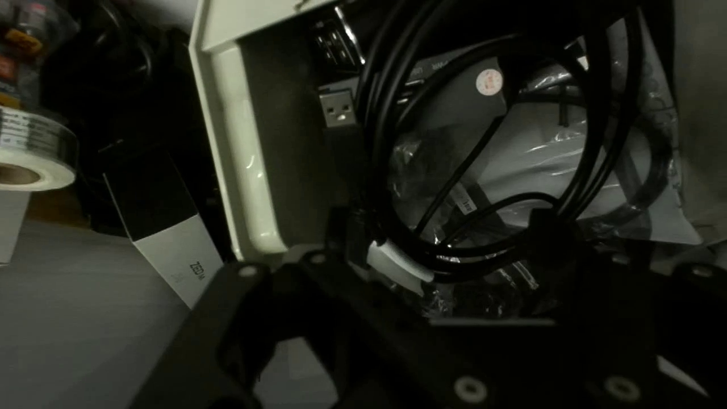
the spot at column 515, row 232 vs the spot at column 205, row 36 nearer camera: The spot at column 205, row 36.
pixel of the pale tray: column 244, row 154
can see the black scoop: No.
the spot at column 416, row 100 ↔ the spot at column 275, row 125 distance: 64 mm.
